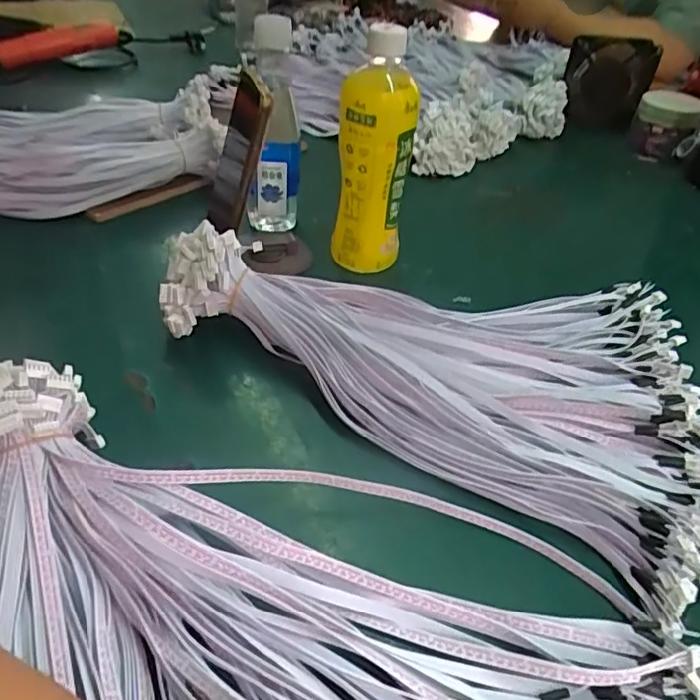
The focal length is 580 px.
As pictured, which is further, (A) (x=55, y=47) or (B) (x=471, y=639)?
(A) (x=55, y=47)

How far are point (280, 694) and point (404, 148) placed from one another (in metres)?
0.398

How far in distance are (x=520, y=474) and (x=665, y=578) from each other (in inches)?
3.70

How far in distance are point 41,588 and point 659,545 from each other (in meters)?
0.325

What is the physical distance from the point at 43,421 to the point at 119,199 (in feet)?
1.218

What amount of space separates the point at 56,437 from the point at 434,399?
0.238 m

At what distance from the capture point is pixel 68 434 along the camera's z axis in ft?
1.105

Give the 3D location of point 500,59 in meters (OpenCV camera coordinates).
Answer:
(0.269, -0.519, 1.034)

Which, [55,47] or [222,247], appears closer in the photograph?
[222,247]

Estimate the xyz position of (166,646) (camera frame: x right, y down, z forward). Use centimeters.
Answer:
(-8.5, 13.8, 27.0)

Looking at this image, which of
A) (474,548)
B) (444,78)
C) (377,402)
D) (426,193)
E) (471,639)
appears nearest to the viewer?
(471,639)

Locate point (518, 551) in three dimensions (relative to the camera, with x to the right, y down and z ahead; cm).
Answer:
(10.1, 12.1, 34.9)

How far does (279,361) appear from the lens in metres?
0.458

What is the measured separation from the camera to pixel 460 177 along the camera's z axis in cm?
71.5

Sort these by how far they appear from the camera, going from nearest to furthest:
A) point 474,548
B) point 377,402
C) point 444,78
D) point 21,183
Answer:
point 474,548 → point 377,402 → point 21,183 → point 444,78

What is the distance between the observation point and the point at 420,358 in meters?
0.428

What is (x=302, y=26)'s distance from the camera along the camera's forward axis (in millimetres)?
1000

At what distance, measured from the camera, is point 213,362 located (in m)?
0.456

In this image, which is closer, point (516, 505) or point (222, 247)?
point (516, 505)

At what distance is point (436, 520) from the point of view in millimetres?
359

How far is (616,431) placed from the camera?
1.286 feet

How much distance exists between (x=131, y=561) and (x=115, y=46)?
1061 mm

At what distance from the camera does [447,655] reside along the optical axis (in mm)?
294
